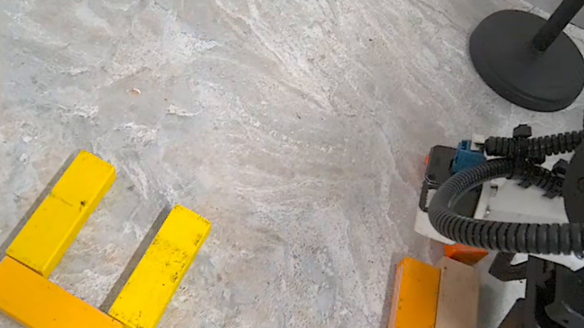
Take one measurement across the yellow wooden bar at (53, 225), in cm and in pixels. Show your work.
Physical span ~ 8.5 cm
Edges: (26, 265), (101, 159)
Span in the image = sqrt((101 - 26)**2 + (265 - 159)**2) = 130 px
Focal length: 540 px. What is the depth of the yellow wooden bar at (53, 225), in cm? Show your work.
Depth = focal length * physical span / span in the image = 540 * 8.5 / 130 = 35.3 cm
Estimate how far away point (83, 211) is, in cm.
37.5
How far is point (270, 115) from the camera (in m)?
0.455
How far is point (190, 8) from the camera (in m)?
0.502
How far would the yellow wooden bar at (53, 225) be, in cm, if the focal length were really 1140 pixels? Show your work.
Depth = focal length * physical span / span in the image = 1140 * 8.5 / 130 = 74.5 cm
